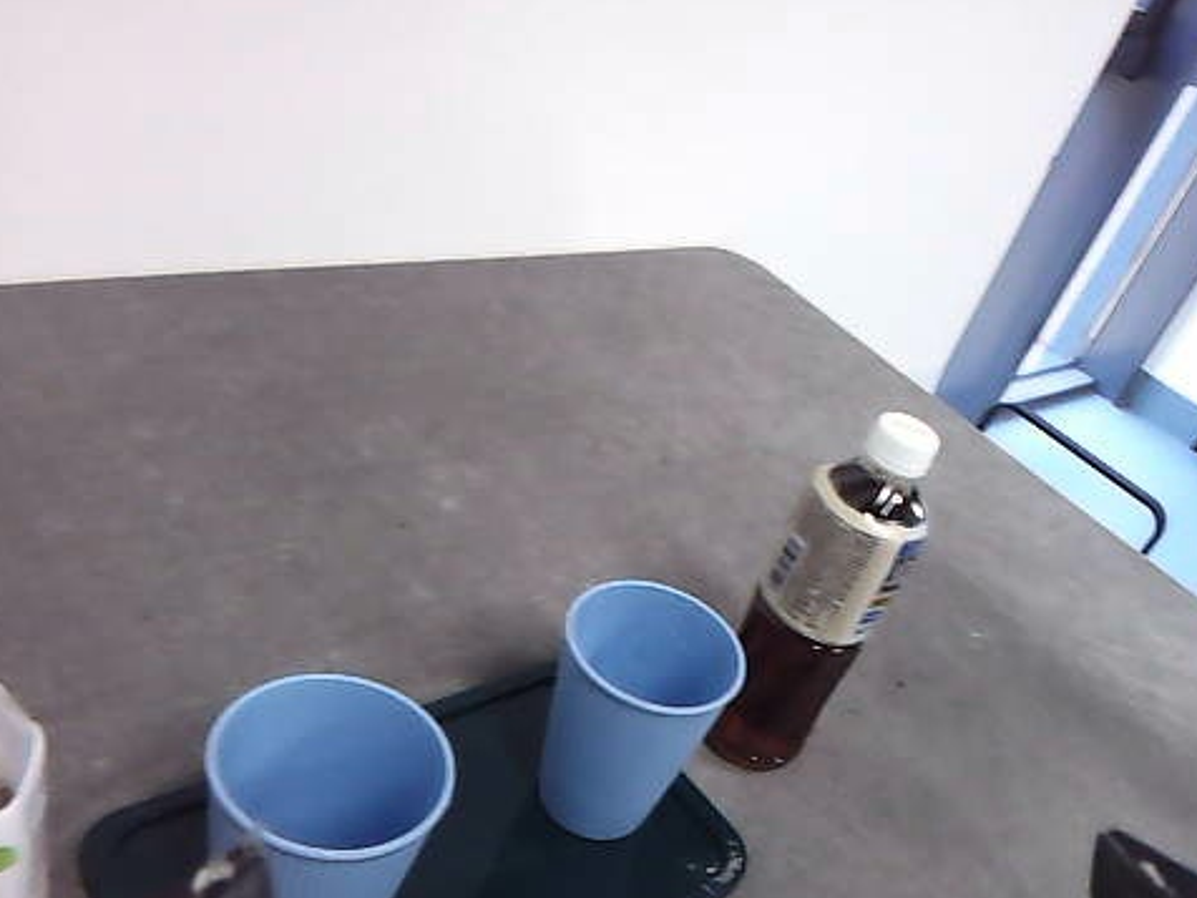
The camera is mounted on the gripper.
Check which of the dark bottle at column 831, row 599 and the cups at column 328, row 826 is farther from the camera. For the dark bottle at column 831, row 599 versus the cups at column 328, row 826, the deeper object is the dark bottle.
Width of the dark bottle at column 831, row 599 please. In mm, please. The real-world width of the dark bottle at column 831, row 599 is close to 60 millimeters.
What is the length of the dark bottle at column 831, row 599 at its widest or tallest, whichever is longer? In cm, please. The physical length of the dark bottle at column 831, row 599 comes to roughly 20.9 centimeters.
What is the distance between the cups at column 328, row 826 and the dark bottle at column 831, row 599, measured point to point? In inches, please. The segment joining the cups at column 328, row 826 and the dark bottle at column 831, row 599 has a length of 9.9 inches.
